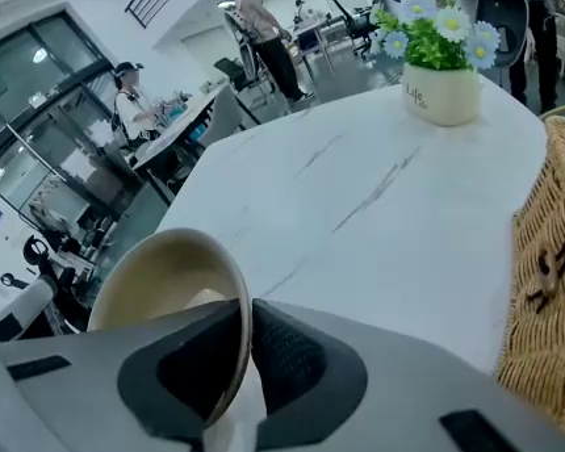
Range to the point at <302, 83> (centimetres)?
266.5 centimetres
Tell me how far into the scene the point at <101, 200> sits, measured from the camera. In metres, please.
2.662 metres
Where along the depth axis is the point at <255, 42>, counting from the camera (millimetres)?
1690 millimetres
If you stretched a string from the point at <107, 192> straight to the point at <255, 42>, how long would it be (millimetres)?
3493 millimetres
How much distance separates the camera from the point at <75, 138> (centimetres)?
216.5 centimetres
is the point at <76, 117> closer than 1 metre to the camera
No
